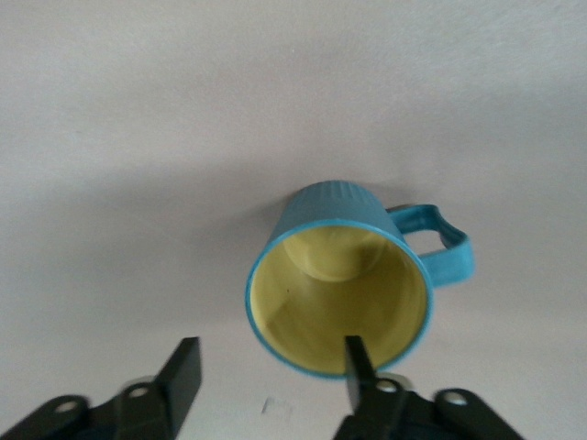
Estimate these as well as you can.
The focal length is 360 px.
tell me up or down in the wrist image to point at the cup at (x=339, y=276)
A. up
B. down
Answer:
A
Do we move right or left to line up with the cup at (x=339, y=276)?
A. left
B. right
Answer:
B
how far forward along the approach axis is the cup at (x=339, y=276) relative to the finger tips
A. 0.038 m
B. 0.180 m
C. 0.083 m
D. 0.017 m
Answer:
C
